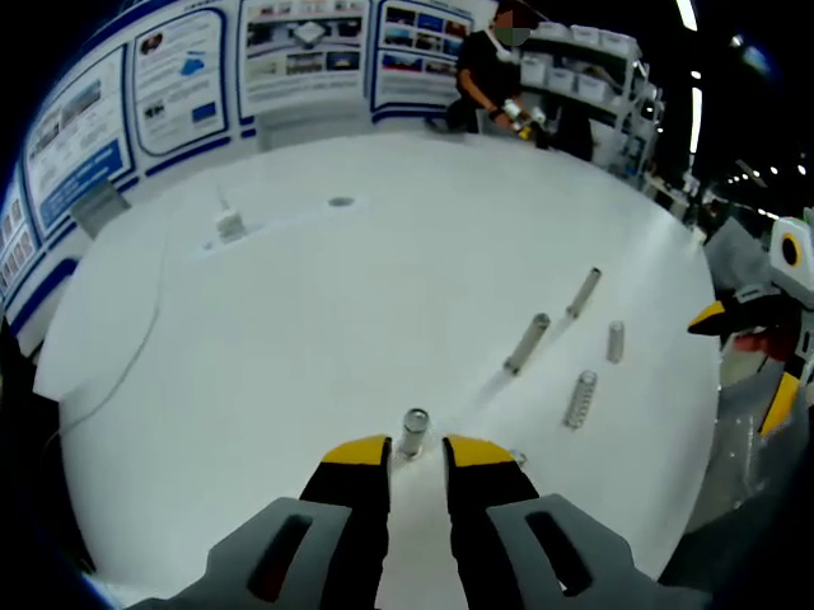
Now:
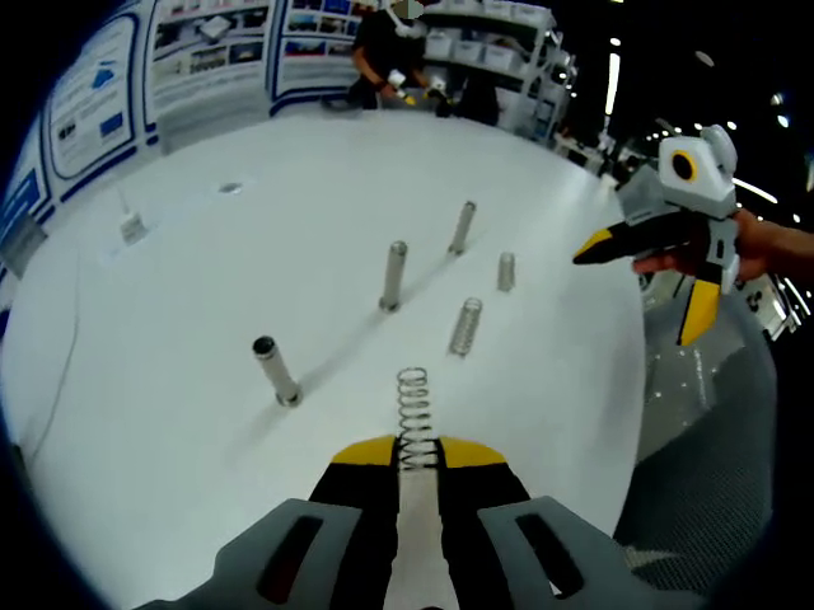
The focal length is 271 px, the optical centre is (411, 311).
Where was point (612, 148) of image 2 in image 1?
[696, 190]
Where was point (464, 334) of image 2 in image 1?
[579, 408]
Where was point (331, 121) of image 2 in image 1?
[436, 142]
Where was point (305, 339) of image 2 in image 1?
[429, 393]
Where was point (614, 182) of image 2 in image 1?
[703, 235]
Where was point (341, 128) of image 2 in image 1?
[448, 153]
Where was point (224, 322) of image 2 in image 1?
[339, 357]
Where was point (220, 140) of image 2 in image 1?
[323, 148]
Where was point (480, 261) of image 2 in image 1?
[591, 325]
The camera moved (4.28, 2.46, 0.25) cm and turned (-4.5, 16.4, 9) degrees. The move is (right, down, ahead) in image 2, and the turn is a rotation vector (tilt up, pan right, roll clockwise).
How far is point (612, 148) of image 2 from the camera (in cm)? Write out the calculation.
Match in image 1: (696, 190)
Lens distortion: too large to triangulate
Estimated depth ≈ 366.1 cm
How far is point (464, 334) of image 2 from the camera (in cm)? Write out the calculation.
Match in image 1: (579, 408)
Lens distortion: too large to triangulate
Estimated depth ≈ 20.4 cm
